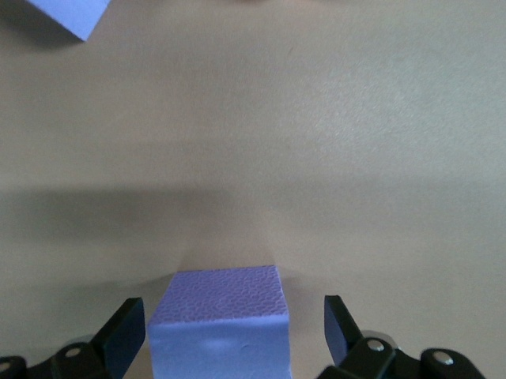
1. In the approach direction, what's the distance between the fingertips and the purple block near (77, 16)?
Roughly 0.6 centimetres
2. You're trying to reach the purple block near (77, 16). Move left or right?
Left
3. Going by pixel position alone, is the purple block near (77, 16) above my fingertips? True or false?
True
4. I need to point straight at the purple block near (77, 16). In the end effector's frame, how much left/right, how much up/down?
Left: 7.8 centimetres; up: 14.8 centimetres
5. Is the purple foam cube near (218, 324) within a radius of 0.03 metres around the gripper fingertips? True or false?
False
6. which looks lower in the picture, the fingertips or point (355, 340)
Point (355, 340)
